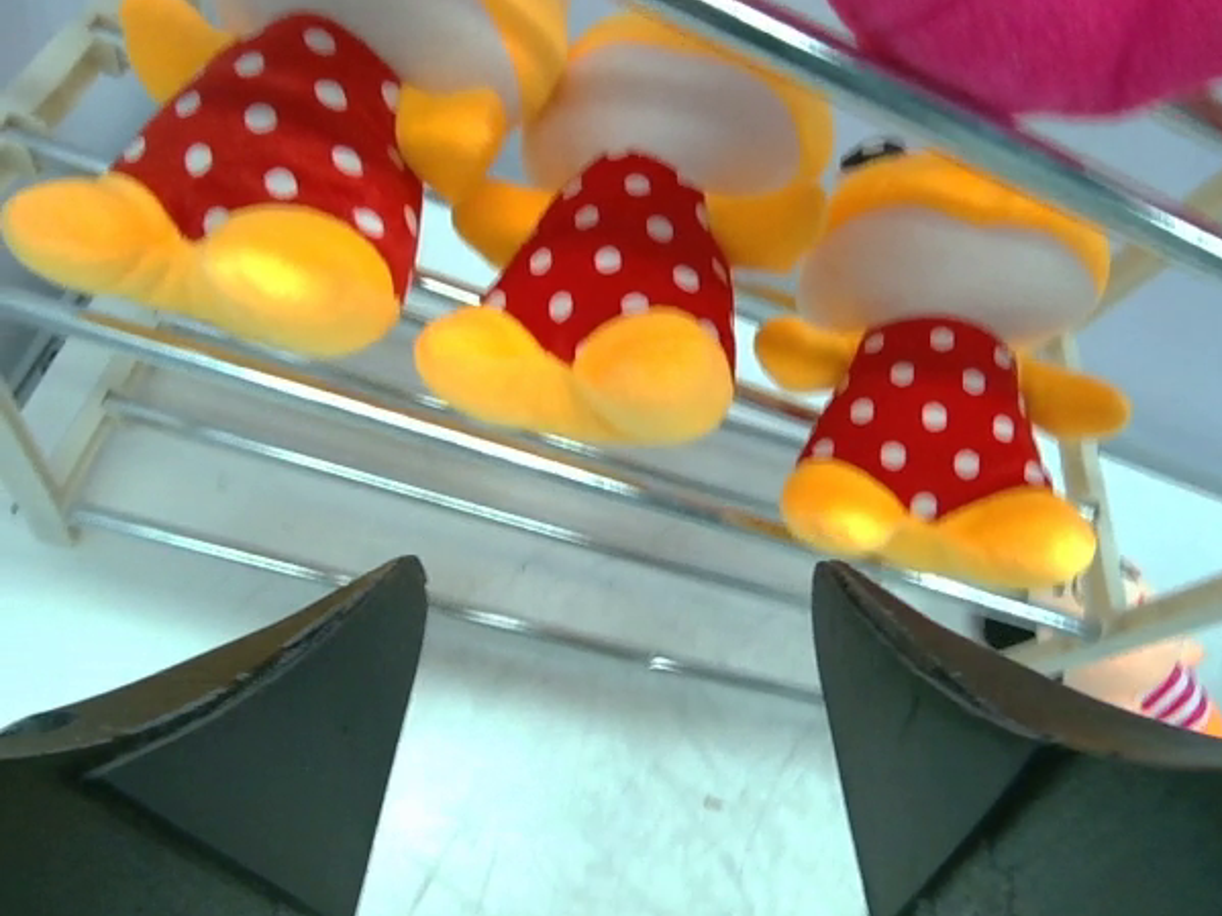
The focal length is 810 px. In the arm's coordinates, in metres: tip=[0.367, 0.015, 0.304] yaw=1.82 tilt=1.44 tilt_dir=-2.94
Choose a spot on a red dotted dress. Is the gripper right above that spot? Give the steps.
Red dotted dress: pixel (282, 121)
Where the gripper would land: (420, 806)
Gap right in the picture ≈ -0.091 m
Gap up in the picture ≈ 0.130 m
Picture right, in the arm's axes = (cos(yaw), sin(yaw)) = (cos(1.82), sin(1.82)) = (-0.247, 0.969)
Picture up, in the arm's axes = (-sin(yaw), cos(yaw)) = (-0.969, -0.247)
Move = gap right · picture right + gap up · picture up = -0.091 · (-0.247, 0.969) + 0.130 · (-0.969, -0.247) = (-0.103, -0.120) m
New position = tip + move = (0.367, 0.015) + (-0.103, -0.120) = (0.264, -0.105) m
Length of the move = √((-0.103)² + (-0.120)²) = 0.158 m
Lined up (within 0.02 m)? 0.158 ≥ 0.02, so no
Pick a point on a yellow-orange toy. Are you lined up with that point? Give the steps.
Yellow-orange toy: pixel (941, 274)
Where the gripper would land: (420, 806)
Gap right in the picture ≈ 0.123 m
Gap up in the picture ≈ 0.147 m
Picture right, in the arm's axes = (cos(yaw), sin(yaw)) = (cos(1.82), sin(1.82)) = (-0.247, 0.969)
Picture up, in the arm's axes = (-sin(yaw), cos(yaw)) = (-0.969, -0.247)
Move = gap right · picture right + gap up · picture up = 0.123 · (-0.247, 0.969) + 0.147 · (-0.969, -0.247) = (-0.173, 0.083) m
New position = tip + move = (0.367, 0.015) + (-0.173, 0.083) = (0.194, 0.098) m
Length of the move = √((-0.173)² + 0.083²) = 0.192 m
Lined up (within 0.02 m)? 0.192 ≥ 0.02, so no
